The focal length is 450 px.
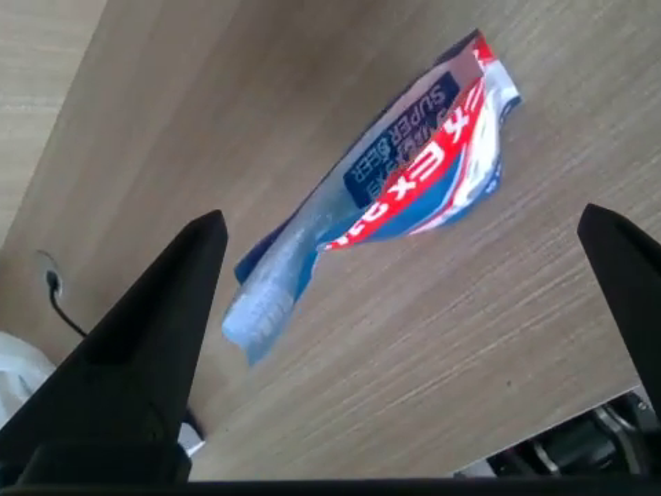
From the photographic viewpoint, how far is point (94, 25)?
415 mm

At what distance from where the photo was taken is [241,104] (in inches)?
14.20

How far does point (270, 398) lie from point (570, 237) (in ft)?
0.93

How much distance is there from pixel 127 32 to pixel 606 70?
1.278 ft

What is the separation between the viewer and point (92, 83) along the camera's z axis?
1.474ft

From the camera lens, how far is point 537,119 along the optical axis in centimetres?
25.3

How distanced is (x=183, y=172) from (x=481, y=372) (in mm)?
299

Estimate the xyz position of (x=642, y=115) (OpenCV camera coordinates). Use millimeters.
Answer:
(167, -71, 226)

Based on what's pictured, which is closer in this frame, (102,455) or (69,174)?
(102,455)

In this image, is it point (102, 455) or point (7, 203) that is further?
point (7, 203)

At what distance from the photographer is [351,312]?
0.34 m

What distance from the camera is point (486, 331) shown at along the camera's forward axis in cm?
29.2

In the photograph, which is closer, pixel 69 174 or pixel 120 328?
pixel 120 328

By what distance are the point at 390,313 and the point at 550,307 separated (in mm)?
109

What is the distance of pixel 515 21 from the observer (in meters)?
0.25

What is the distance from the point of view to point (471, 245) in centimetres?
28.6

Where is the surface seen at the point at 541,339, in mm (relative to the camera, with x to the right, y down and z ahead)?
(134, 58, 274)

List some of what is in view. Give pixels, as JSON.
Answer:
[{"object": "pouch", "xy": [393, 164]}]
